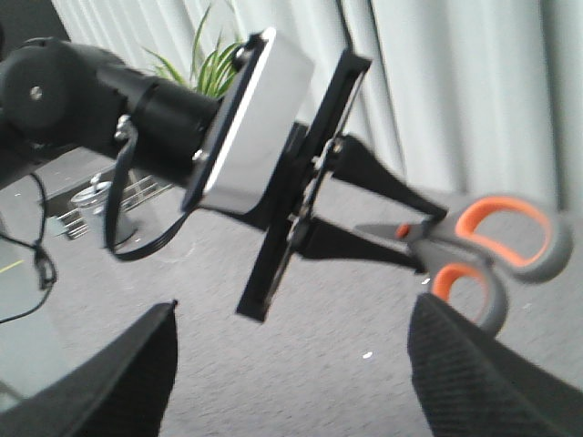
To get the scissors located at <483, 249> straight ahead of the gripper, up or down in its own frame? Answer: Down
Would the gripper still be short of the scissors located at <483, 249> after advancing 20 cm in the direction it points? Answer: No
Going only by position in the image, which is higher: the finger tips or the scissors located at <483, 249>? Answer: The scissors located at <483, 249>
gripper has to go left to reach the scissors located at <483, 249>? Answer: No
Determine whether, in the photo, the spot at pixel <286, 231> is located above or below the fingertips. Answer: Above
